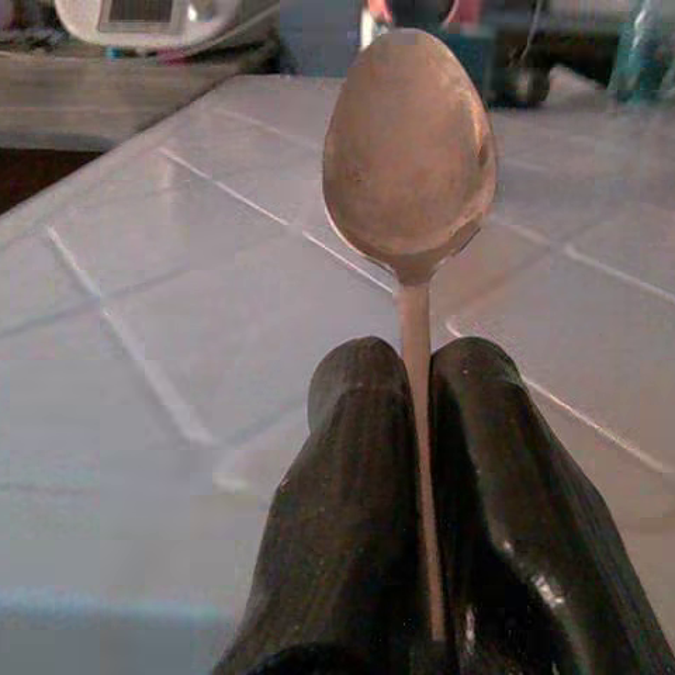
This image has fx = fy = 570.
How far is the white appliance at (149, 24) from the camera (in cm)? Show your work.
Physical size ≈ 28.8 cm
Endpoints: (63, 24), (272, 24)
Apparent size = 272 − 63 = 209 px
Distance = focal length × physical size / apparent size = 570 × 28.8 / 209 = 78.5 cm
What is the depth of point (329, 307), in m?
0.22
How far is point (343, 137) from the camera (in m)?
0.13
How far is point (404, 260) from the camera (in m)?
0.13
